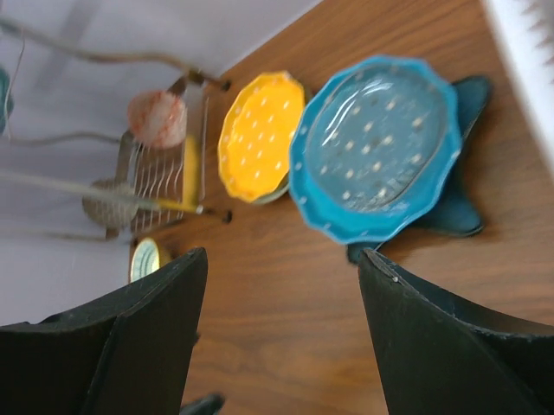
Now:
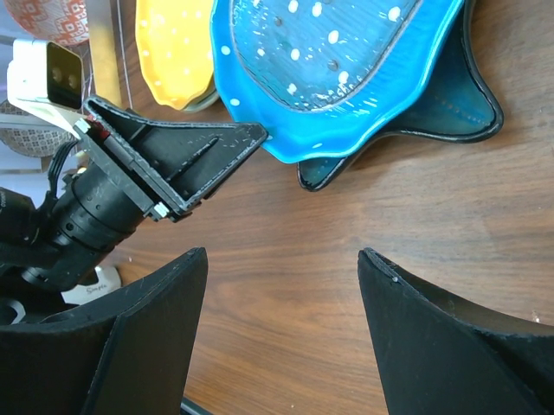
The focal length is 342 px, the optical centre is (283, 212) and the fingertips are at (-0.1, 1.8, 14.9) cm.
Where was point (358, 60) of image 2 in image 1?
[394, 182]
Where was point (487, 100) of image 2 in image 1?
[475, 212]
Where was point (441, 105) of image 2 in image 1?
[446, 213]
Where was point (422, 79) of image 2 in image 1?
[436, 196]
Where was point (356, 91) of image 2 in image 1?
[392, 201]
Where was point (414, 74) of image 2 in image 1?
[430, 193]
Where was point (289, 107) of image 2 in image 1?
[344, 207]
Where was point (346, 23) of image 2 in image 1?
[386, 160]
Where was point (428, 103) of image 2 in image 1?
[438, 211]
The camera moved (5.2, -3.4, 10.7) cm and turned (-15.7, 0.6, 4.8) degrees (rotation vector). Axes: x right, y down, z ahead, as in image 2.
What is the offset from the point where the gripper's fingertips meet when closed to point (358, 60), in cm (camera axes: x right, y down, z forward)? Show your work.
Same point in image 1: (394, 182)
Lens distortion: small
With the camera's turn undone = (394, 182) rotated by (15.7, -0.6, -4.8) degrees = (390, 73)
Parallax in x = 390 − 358 = 32 px
Pixels from centre = 390 − 283 = 107 px
Depth = (focal length × move right − pixels from centre × move ahead) / parallax = (342 × 5.2 − 107 × 10.7) / 32 = (1778.4 − 1144.9) / 32 = 633.5 / 32 = 19.8 cm
Right of the camera = (x − centre x) × depth / focal length = (358 − 283) × 19.8 / 342 = 4.3 cm
Down from the camera = (y − centre y) × depth / focal length = (60 − 212) × 19.8 / 342 = -8.8 cm
Offset = (right, down, depth) − fingertips = (4.3, -8.8, 19.8) − (-0.1, 1.8, 14.9) = (4.4, -10.6, 4.9) cm
If I closed now, would that point be between the fingertips? no
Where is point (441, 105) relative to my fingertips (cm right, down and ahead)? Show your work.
Same point in image 1: (446, 213)
Lens distortion: small
With the camera's turn undone = (446, 213) rotated by (15.7, -0.6, -4.8) degrees = (444, 103)
Parallax in x = 444 − 441 = 3 px, too small to triangulate
Estimated depth ≈ 18.9 cm
Right of the camera = (x − centre x) × depth / focal length = (441 − 283) × 18.9 / 342 = 8.7 cm
Down from the camera = (y − centre y) × depth / focal length = (105 − 212) × 18.9 / 342 = -5.9 cm
Offset = (right, down, depth) − fingertips = (8.7, -5.9, 18.9) − (-0.1, 1.8, 14.9) = (8.8, -7.7, 4.0) cm
If I closed now, would that point be between the fingertips? no
